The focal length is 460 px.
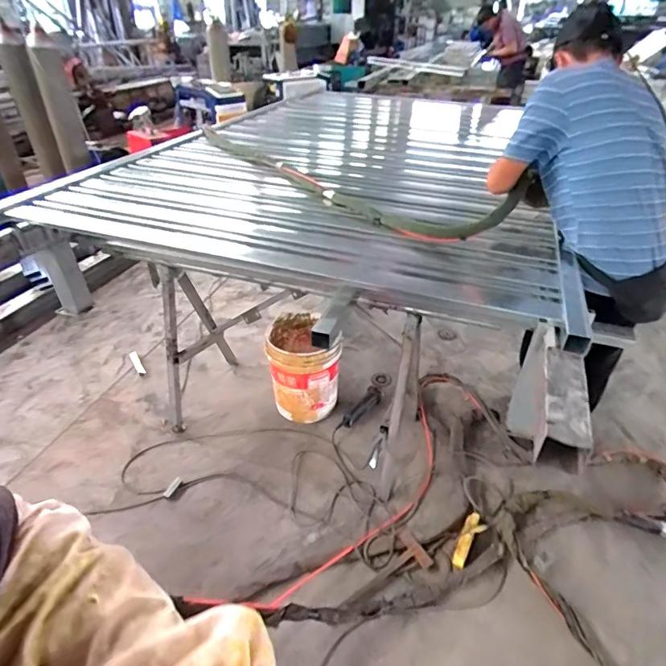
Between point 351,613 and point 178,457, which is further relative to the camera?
point 178,457

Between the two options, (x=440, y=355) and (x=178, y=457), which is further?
(x=440, y=355)

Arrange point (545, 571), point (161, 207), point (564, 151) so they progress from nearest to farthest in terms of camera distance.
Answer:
point (564, 151) → point (545, 571) → point (161, 207)

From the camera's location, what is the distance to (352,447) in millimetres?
1822

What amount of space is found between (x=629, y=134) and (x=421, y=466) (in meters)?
1.246

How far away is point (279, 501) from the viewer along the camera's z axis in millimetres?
1627

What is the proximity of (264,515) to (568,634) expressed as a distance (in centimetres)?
96.7

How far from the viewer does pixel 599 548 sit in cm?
148.3

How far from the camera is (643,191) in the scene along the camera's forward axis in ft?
3.977

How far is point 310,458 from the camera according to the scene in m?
1.804

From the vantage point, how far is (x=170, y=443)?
6.157 ft

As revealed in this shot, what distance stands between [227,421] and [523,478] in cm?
120.4

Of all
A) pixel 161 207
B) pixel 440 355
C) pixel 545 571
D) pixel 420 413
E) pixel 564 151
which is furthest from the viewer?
pixel 440 355

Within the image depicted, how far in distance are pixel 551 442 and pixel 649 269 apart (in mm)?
749

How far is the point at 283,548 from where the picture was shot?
1495 mm

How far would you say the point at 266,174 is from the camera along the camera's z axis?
1978 mm

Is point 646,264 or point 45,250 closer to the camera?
point 646,264

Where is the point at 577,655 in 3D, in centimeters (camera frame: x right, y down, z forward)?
(65.9, 86.7, 124.7)

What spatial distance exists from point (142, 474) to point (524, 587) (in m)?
1.372

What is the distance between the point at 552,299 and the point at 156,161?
1.745m

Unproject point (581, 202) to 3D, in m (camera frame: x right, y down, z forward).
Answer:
(0.667, -0.351, 1.245)

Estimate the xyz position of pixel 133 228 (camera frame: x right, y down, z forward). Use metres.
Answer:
(-0.648, -0.340, 1.502)

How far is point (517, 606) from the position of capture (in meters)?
1.339
